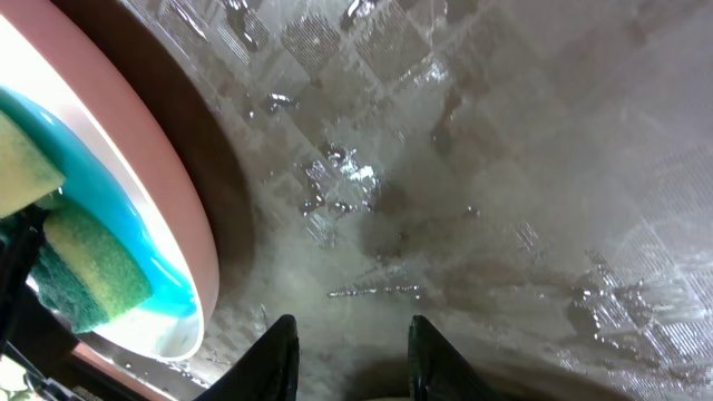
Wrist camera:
Give the distance from the end effector fingertips to the sponge located at x=30, y=177.
a. 22.2 centimetres
b. 13.5 centimetres
c. 36.3 centimetres
Answer: b.
